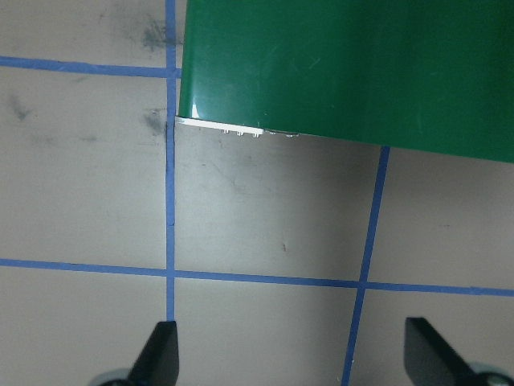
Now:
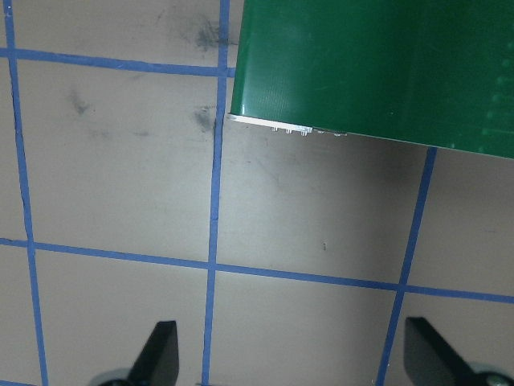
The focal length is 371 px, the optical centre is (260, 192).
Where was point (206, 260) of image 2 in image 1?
[163, 267]
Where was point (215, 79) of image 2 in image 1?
[164, 80]
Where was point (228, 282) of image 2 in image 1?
[188, 289]
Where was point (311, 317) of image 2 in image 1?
[274, 319]
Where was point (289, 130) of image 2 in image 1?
[240, 132]
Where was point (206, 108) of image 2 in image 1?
[156, 111]
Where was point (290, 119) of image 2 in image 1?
[240, 121]
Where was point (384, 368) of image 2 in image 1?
[348, 365]
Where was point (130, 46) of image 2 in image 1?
[71, 46]
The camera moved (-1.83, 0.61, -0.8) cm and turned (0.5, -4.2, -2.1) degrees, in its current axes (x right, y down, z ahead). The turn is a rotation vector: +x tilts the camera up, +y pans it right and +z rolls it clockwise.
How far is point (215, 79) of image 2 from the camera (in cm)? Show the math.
Match in image 1: (164, 80)
Lens distortion: small
Corrected for the turn = (164, 80) rotated by (-0.5, 4.2, 2.1) degrees = (197, 82)
Shift in x = 197 − 215 = -18 px
Pixels from centre = 197 − 260 = -63 px
Depth = (focal length × move right − pixels from centre × move ahead) / shift = (371 × (-1.83) − (-63) × (-0.8)) / (-18) = (-678.93 − 50.4) / (-18) = -729.33 / (-18) = 40.5 cm
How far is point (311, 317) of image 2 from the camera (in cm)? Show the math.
Match in image 1: (274, 319)
Lens distortion: small
Corrected for the turn = (274, 319) rotated by (-0.5, 4.2, 2.1) degrees = (297, 324)
Shift in x = 297 − 311 = -14 px
Pixels from centre = 297 − 260 = 37 px
Depth = (focal length × move right − pixels from centre × move ahead) / shift = (371 × (-1.83) − 37 × (-0.8)) / (-14) = (-678.93 − (-29.6)) / (-14) = -649.33 / (-14) = 46.4 cm
